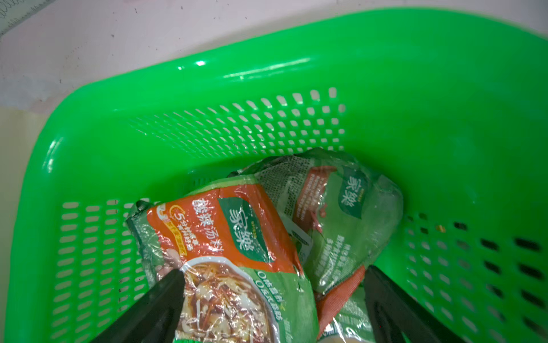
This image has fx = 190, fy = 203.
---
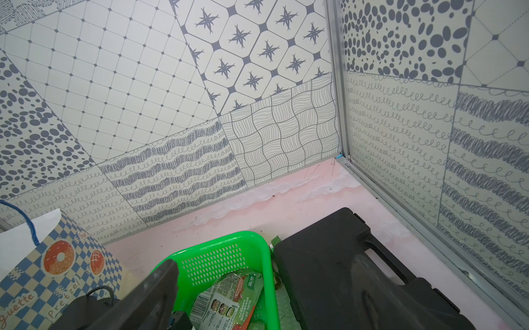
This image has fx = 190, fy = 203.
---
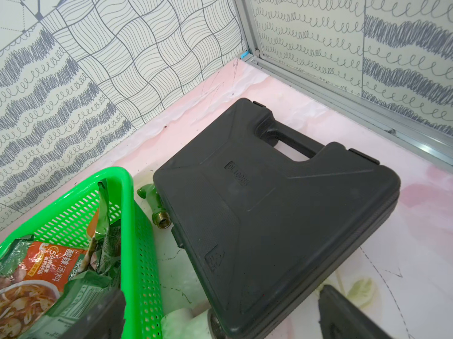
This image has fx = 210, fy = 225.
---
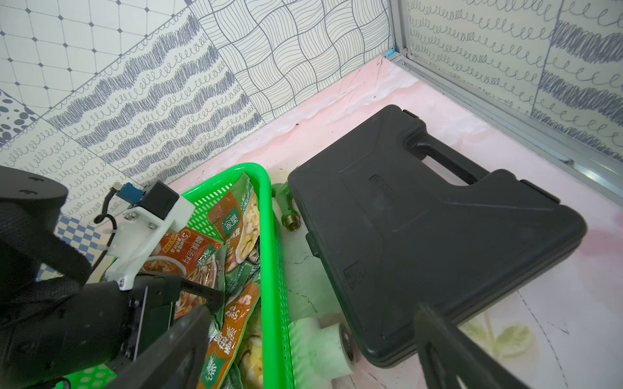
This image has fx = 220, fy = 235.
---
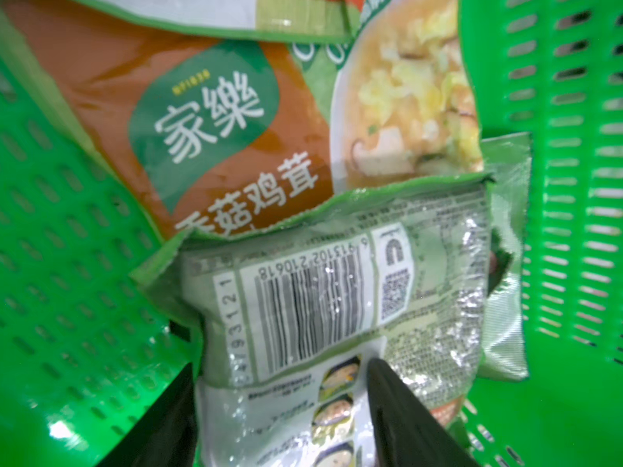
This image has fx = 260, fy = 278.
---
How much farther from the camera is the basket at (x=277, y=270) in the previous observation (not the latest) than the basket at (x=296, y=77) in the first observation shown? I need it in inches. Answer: 4.9 inches
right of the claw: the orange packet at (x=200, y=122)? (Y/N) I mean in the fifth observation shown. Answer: N
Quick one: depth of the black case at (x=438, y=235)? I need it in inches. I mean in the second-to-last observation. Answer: 7.3 inches
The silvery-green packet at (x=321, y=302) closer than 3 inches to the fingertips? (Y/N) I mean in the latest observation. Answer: Y
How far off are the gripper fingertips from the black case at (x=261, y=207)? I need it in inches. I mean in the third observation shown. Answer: 4.5 inches
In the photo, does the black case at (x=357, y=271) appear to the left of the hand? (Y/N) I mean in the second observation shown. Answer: N
